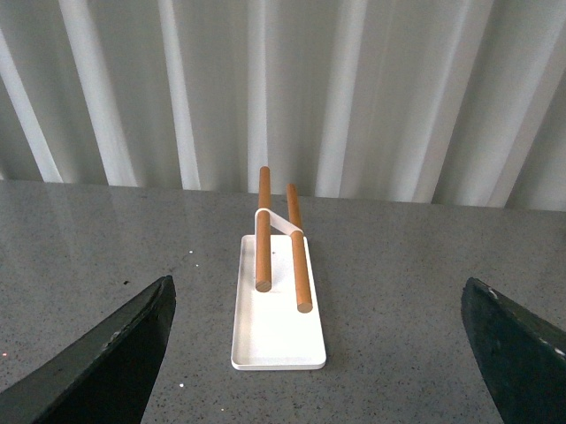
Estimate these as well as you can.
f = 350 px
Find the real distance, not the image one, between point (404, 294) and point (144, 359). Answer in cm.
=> 47.5
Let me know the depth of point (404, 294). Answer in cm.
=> 50.4
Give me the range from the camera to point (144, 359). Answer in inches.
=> 3.2
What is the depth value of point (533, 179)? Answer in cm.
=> 72.4
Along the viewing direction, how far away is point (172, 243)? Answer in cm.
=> 58.3
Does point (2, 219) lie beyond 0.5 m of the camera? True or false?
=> True
